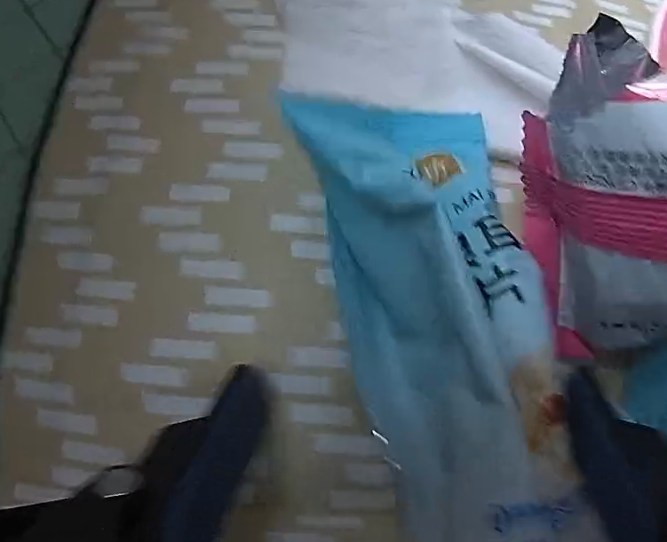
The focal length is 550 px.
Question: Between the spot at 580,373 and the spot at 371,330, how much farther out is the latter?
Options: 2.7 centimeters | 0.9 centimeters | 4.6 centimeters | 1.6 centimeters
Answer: 2.7 centimeters

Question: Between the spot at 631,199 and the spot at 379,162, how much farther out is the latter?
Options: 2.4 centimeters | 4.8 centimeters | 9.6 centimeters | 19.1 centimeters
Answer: 4.8 centimeters

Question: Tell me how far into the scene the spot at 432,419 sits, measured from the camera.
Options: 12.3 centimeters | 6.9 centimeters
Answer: 12.3 centimeters

